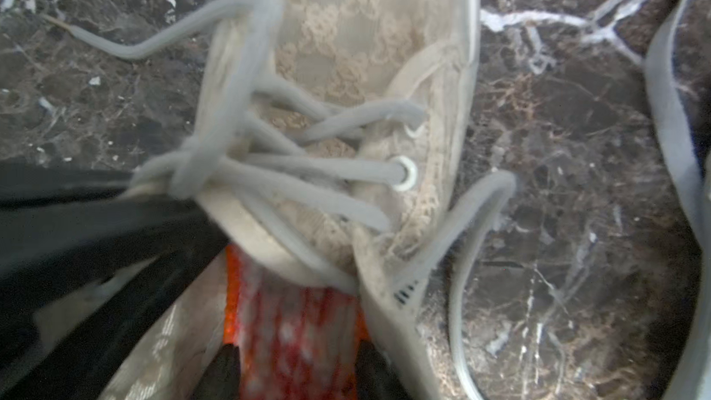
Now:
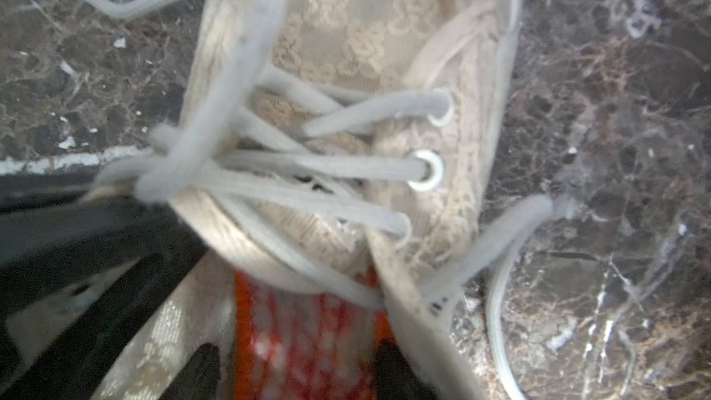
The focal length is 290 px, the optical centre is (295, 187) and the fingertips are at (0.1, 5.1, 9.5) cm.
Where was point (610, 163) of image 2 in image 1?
[527, 180]
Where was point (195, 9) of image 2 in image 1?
[163, 52]
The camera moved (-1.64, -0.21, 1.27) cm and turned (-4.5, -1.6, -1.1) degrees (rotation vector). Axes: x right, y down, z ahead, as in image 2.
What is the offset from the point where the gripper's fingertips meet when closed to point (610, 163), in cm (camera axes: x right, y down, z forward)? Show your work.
In image 1: (527, 180)
Lens distortion: small
With the camera's turn undone = (527, 180) rotated by (4.5, 1.6, 1.1) degrees = (542, 161)
Parallax in x = 542 - 610 = -68 px
Pixels from centre = 542 - 295 = 247 px
Depth = (focal length * move right - pixels from centre * move ahead) / parallax = (290 * (-1.64) - 247 * 1.27) / (-68) = (-475.6 - 313.69) / (-68) = -789.29 / (-68) = 11.6 cm
Right of the camera = (x - centre x) * depth / focal length = (610 - 295) * 11.6 / 290 = 12.6 cm
Down from the camera = (y - centre y) * depth / focal length = (163 - 187) * 11.6 / 290 = -1.0 cm
From the fingertips = (right, down, depth) - fingertips = (12.6, -1.0, 11.6) - (0.1, 5.1, 9.5) = (12.5, -6.1, 2.1) cm
Is that point where the fingertips would close? no
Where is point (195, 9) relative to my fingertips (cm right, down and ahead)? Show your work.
In image 1: (163, 52)
Lens distortion: small
With the camera's turn undone = (163, 52) rotated by (4.5, 1.6, 1.1) degrees = (170, 23)
Parallax in x = 170 - 195 = -25 px
Pixels from centre = 170 - 295 = -125 px
Depth = (focal length * move right - pixels from centre * move ahead) / parallax = (290 * (-1.64) - (-125) * 1.27) / (-25) = (-475.6 - (-158.75)) / (-25) = -316.85 / (-25) = 12.7 cm
Right of the camera ~ -4.4 cm
Down from the camera ~ -7.3 cm
From the fingertips = (right, down, depth) - fingertips = (-4.4, -7.3, 12.7) - (0.1, 5.1, 9.5) = (-4.5, -12.4, 3.2) cm
Is that point where the fingertips would close? no
